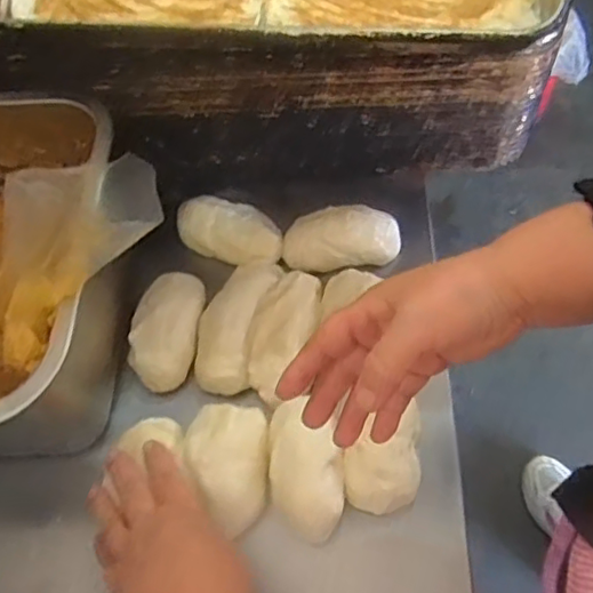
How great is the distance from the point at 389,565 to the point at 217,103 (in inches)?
14.71

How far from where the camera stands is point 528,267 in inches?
13.65

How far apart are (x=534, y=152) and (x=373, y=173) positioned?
1098 mm

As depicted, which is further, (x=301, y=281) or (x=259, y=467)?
(x=301, y=281)

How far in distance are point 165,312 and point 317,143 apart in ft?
0.633

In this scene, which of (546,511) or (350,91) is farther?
(546,511)

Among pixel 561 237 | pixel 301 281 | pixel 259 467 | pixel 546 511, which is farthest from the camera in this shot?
pixel 546 511

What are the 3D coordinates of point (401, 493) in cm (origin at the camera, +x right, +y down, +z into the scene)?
(7.4, 13.7, 48.9)

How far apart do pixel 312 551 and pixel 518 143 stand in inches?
14.89

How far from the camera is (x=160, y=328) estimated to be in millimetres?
560

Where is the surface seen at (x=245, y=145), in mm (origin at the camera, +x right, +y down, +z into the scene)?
(-44, -132, 595)

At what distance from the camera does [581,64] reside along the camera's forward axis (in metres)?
1.487

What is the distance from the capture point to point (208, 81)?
0.522 metres

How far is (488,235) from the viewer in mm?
1631

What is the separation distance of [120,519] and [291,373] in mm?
170

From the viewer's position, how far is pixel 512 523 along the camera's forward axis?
1.317 meters

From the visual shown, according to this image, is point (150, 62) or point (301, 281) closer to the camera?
point (150, 62)

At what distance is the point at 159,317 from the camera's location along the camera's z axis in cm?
56.5

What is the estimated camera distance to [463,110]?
0.544 metres

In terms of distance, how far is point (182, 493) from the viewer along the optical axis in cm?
47.2

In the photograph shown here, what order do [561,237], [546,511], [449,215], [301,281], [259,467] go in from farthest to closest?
1. [449,215]
2. [546,511]
3. [301,281]
4. [259,467]
5. [561,237]

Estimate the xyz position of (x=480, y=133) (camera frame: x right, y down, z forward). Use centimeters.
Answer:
(15.8, -14.1, 57.1)

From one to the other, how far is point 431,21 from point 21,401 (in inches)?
14.00
